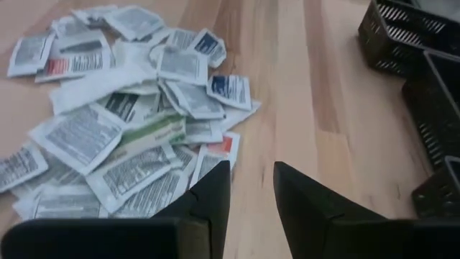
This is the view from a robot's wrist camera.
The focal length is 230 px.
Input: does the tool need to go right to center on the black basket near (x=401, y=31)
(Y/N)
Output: Y
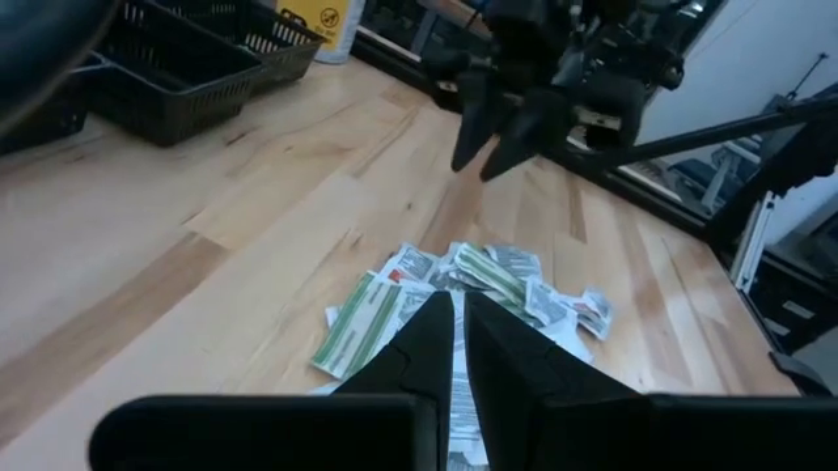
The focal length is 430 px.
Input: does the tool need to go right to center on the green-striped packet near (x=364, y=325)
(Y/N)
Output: N
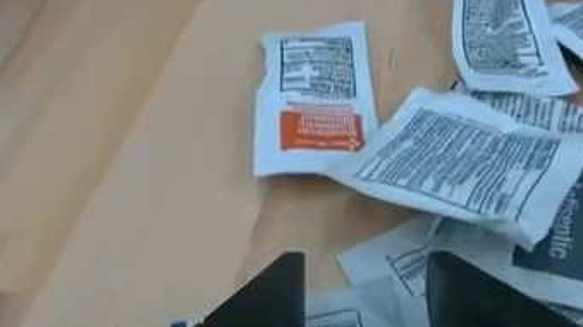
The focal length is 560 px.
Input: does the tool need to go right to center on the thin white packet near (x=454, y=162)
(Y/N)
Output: Y
